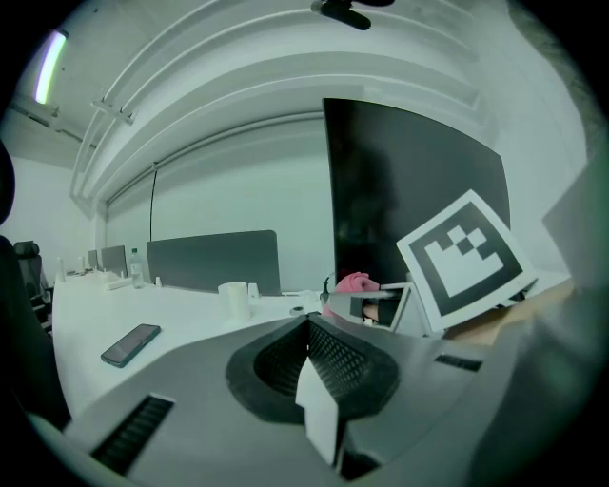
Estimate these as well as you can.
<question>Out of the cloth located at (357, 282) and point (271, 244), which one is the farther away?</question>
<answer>Point (271, 244)</answer>
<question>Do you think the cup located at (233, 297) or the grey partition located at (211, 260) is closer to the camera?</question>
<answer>The cup</answer>
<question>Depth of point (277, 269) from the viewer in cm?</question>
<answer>About 52.1 centimetres</answer>
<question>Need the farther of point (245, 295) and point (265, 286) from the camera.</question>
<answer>Point (265, 286)</answer>
